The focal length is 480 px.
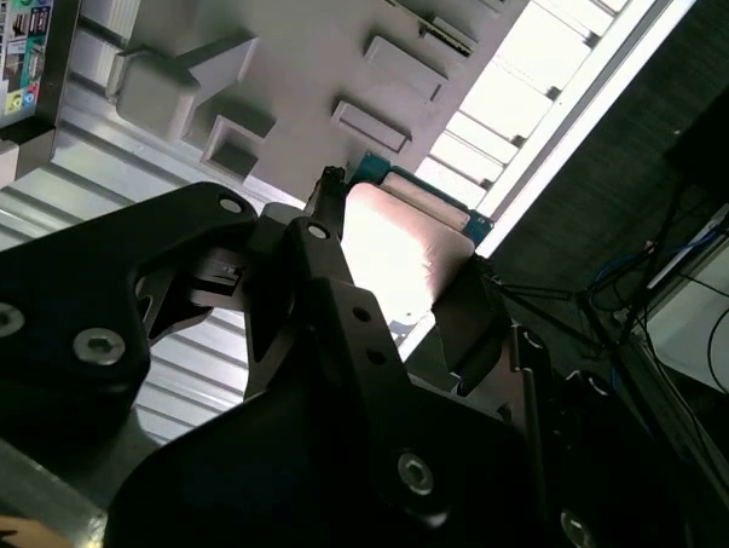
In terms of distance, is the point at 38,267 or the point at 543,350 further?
the point at 543,350

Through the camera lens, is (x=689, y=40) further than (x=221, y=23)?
Yes

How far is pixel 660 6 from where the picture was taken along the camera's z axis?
303 millimetres

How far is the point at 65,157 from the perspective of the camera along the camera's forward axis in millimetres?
377

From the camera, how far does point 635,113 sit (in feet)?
3.718

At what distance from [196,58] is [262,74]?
10.2cm

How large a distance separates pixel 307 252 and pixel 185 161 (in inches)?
12.42

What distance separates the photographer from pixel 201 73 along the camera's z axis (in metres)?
0.237

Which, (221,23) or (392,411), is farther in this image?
(221,23)

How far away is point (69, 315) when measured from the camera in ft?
0.210

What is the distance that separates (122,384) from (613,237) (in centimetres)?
144.6

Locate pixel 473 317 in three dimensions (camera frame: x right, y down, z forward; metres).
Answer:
(0.031, 0.012, 0.136)

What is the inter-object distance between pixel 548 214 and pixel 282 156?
3.541 feet

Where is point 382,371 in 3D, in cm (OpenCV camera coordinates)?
(0.3, 1.5, 7.5)

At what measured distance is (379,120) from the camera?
0.337 metres

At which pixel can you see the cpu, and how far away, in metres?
[399, 241], 0.143 metres

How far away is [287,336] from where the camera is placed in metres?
0.093

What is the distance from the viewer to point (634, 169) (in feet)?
3.964
